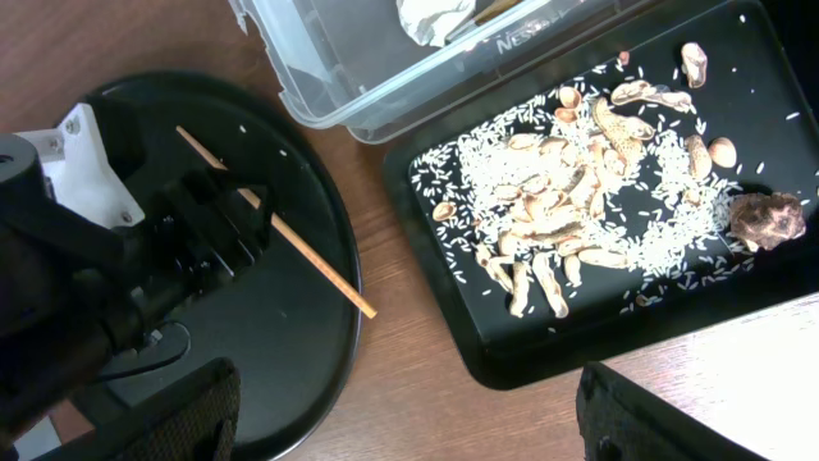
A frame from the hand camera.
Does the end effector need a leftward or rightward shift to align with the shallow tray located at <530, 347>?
Right.
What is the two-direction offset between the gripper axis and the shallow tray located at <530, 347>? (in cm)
Right 9.2 cm, down 13.9 cm.
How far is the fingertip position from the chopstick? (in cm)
24.8 cm.
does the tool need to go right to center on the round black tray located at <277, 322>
No.
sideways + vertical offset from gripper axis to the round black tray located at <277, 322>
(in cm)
Left 11.4 cm, down 15.3 cm.
